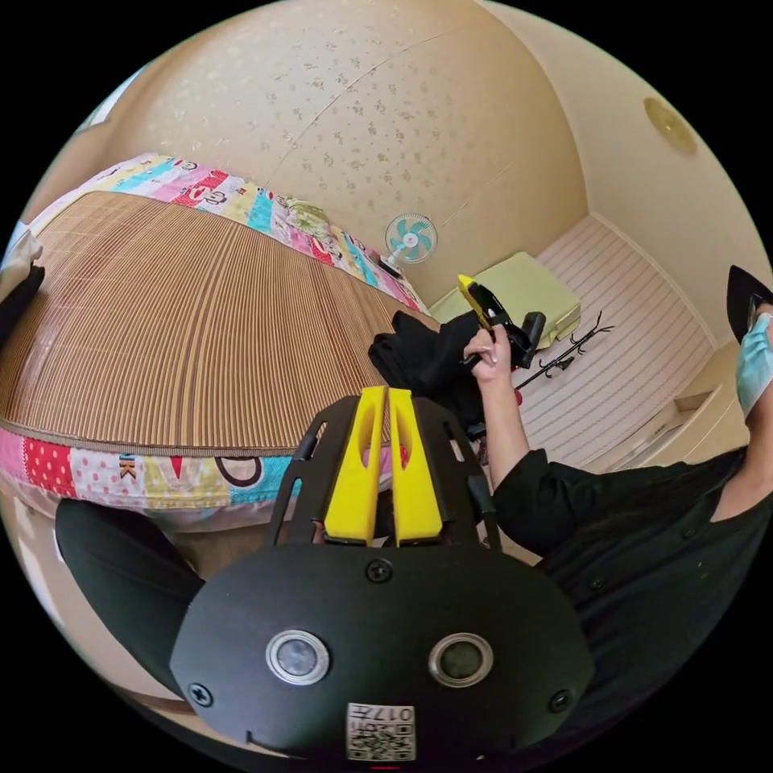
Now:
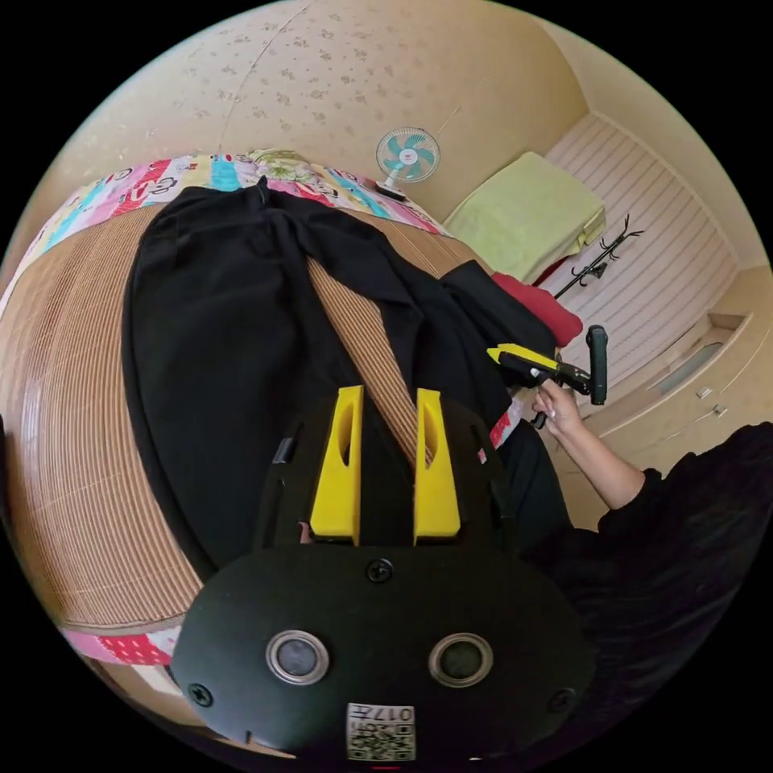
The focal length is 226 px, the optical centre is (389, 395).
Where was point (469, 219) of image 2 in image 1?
[456, 307]
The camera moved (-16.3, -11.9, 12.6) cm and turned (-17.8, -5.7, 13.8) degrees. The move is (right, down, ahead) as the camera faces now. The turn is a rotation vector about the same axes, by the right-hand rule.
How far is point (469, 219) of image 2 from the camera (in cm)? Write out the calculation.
Match in image 1: (456, 307)
Lens distortion: too large to triangulate
Depth: about 181.3 cm
